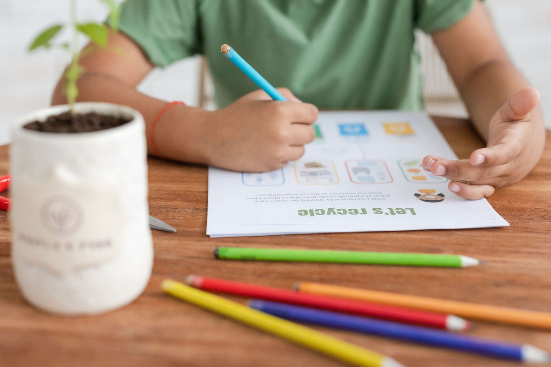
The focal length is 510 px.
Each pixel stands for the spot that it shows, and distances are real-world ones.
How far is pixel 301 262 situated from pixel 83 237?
0.16m

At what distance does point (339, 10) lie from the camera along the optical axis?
32.5 inches

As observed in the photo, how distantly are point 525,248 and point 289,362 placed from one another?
231 millimetres

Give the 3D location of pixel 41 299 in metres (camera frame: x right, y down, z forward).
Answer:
(-0.14, 0.07, 0.30)

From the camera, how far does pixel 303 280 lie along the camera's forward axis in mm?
355

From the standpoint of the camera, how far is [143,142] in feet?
0.99

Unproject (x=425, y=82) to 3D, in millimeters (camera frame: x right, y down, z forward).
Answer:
(378, -256, 1277)

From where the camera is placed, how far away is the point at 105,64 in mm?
674

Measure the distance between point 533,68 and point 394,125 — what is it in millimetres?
1694

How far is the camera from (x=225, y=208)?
0.46 m

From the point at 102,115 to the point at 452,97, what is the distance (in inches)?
44.2

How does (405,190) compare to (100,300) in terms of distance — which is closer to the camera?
(100,300)

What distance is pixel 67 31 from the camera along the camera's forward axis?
5.94 ft

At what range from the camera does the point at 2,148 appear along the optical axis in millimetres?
603

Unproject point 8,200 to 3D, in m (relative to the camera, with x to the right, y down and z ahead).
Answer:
(-0.24, 0.01, 0.45)

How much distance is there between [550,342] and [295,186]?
272mm

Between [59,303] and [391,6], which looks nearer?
[59,303]

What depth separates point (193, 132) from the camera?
55cm

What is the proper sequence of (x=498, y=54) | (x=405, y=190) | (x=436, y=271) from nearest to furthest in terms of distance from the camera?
(x=436, y=271)
(x=405, y=190)
(x=498, y=54)

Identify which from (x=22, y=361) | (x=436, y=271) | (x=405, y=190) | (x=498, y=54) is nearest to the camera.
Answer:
(x=22, y=361)

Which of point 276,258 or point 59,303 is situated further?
point 276,258

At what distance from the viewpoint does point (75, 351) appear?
0.94ft

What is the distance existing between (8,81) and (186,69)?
0.66 m
